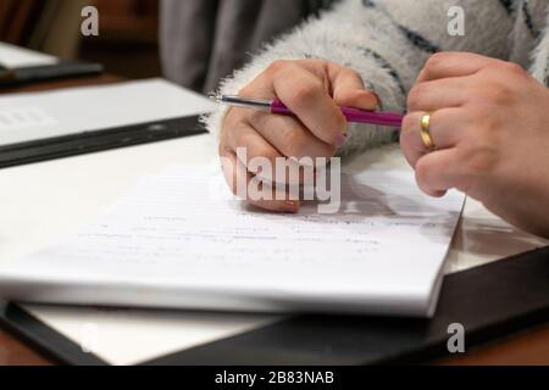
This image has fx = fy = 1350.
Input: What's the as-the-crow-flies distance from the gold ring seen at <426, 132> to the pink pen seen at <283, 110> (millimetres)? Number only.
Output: 98
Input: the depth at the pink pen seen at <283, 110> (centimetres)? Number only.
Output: 80.6
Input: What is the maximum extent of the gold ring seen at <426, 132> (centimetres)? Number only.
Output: 2.1
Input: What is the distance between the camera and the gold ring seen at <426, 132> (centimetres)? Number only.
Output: 75.0
